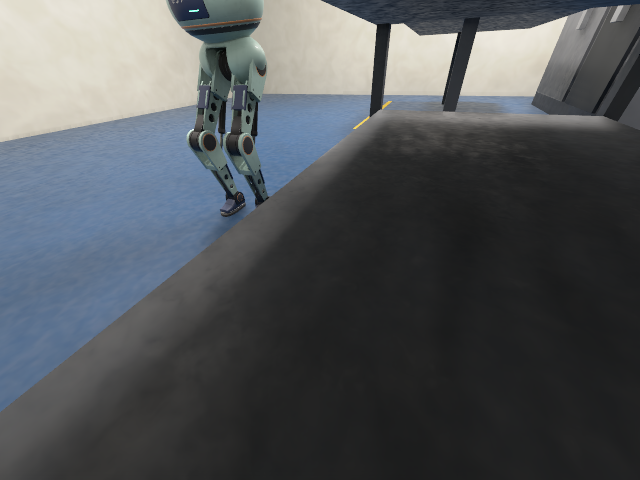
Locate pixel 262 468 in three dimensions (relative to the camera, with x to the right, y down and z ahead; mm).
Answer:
(-48, 189, 202)

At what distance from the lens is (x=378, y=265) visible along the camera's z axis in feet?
1.300

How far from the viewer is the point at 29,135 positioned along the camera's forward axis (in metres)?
3.051

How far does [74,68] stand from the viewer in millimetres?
3300

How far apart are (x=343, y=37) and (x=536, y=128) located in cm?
556.1

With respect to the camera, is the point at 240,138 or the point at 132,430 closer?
the point at 132,430

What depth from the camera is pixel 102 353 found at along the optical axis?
0.945 ft

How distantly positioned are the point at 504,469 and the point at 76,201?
2.142 meters

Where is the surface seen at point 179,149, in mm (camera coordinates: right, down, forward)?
(-1365, -879, 2369)

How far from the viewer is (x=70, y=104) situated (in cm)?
333.6

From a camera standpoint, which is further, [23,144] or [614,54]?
[23,144]

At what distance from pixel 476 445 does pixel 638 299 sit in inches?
12.98

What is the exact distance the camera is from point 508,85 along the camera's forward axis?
4.585 m

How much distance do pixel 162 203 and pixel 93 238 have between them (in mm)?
378

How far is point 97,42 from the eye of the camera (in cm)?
346.2

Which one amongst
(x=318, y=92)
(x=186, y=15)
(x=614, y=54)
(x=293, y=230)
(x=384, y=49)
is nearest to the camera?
(x=293, y=230)

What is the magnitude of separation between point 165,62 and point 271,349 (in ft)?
19.353

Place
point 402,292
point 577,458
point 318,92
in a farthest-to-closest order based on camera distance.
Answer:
1. point 318,92
2. point 402,292
3. point 577,458

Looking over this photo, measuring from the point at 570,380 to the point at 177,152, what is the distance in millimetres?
2762

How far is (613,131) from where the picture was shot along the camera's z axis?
1005 mm

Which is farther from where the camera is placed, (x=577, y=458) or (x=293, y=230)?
(x=293, y=230)

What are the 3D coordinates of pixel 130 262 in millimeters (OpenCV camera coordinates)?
(-788, 94, 1013)

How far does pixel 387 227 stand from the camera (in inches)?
19.08
